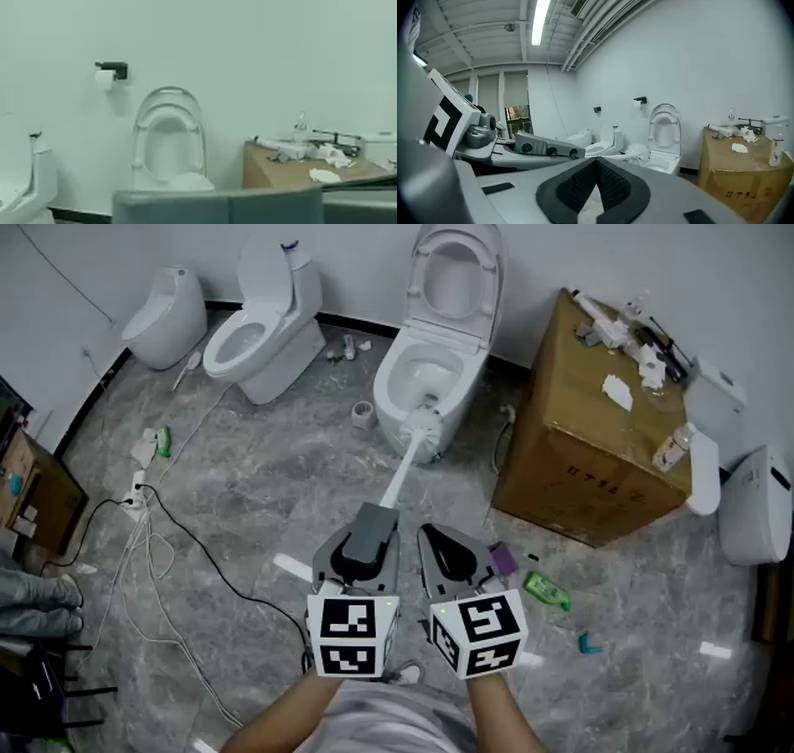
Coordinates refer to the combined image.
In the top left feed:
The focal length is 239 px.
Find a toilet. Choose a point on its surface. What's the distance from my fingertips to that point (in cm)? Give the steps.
Where the fingertips would meet: at (217, 219), depth ≈ 11.0 cm
Toilet: at (167, 155), depth ≈ 120.3 cm
Forward = object depth - fingertip depth = 120.3 - 11.0 = 109.3 cm
Right of the fingertips ≈ -18.1 cm
Down from the fingertips ≈ 18.1 cm
Distance = √(forward² + right² + down²) = √(109.3² + (-18.1)² + 18.1²) = 112.3 cm
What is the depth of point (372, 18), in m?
1.300
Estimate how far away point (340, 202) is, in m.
0.092
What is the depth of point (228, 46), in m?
1.378
